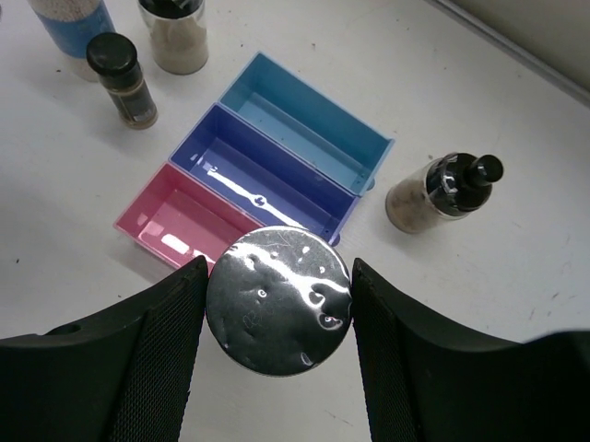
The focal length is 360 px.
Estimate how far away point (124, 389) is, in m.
0.077
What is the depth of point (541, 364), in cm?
3.9
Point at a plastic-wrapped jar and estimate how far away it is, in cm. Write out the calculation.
Location: (452, 188)
Opposite edges: (428, 164), (462, 218)
Size in pixels = √((462 − 428)² + (218 − 164)²) = 64 px
True size ≈ 6.1 cm
Depth = focal length × true size / size in pixels = 360 × 6.1 / 64 = 34.3 cm
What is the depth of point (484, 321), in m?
0.425
